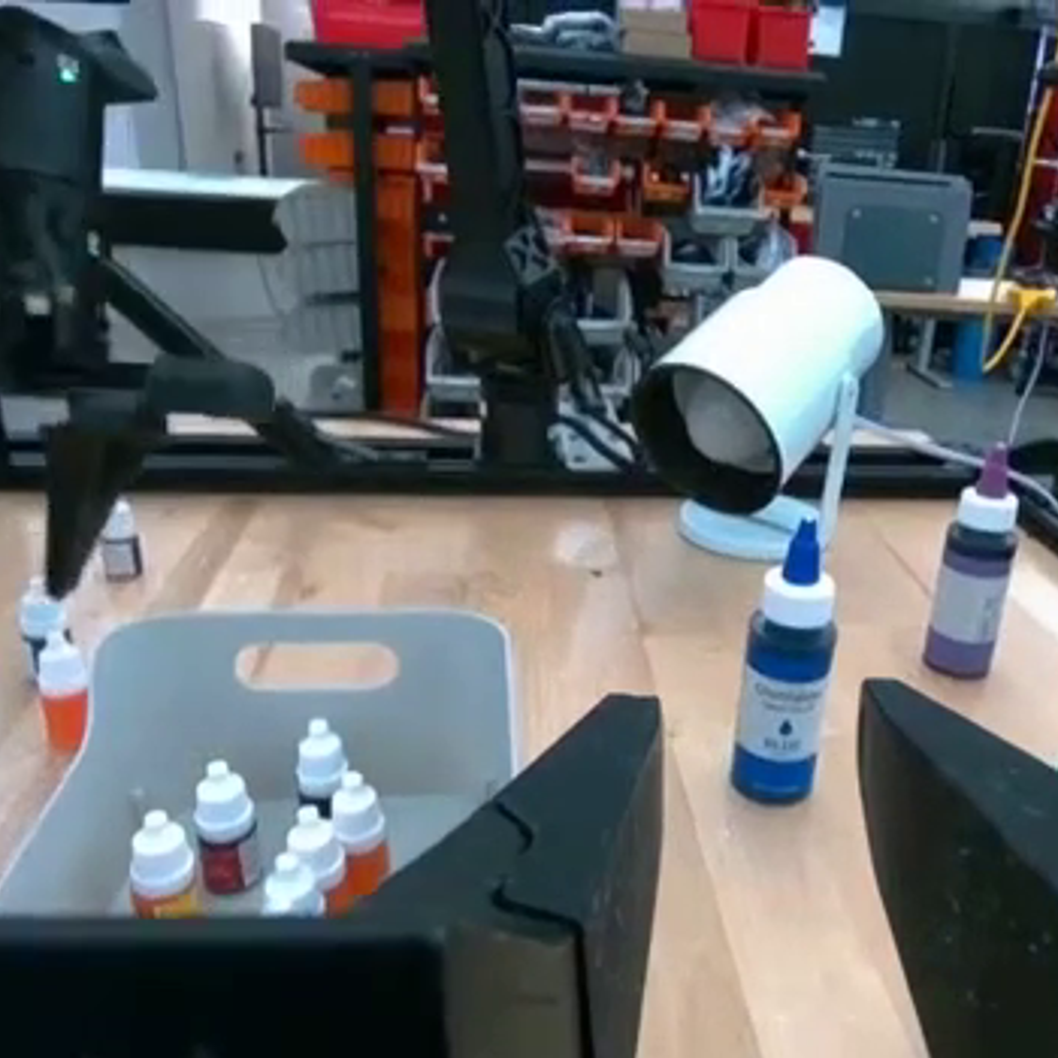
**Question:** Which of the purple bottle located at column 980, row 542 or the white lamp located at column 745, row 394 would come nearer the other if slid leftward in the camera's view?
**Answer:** The purple bottle.

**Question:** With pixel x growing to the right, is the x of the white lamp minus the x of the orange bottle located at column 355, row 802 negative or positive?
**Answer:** Positive.

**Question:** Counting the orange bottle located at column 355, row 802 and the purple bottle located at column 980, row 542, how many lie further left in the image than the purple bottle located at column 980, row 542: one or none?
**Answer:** One.

